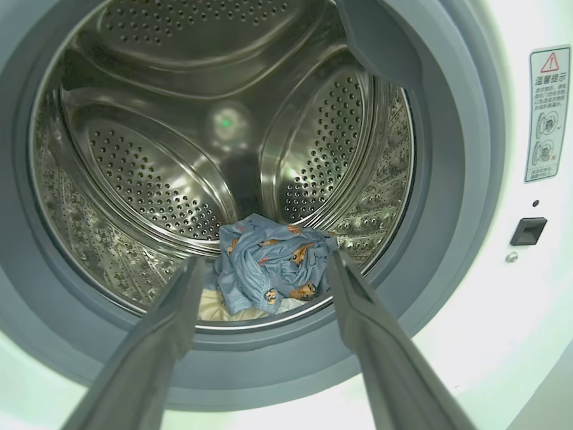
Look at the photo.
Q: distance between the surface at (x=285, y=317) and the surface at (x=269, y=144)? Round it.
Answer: About 0.30 metres
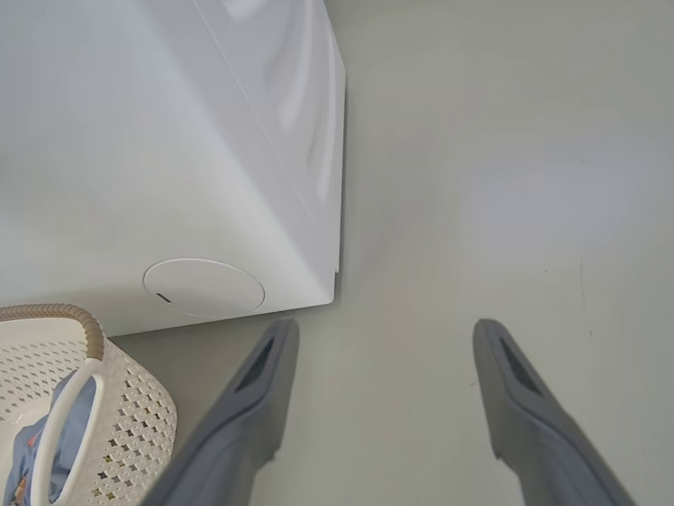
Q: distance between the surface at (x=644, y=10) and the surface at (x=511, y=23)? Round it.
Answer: About 0.17 metres
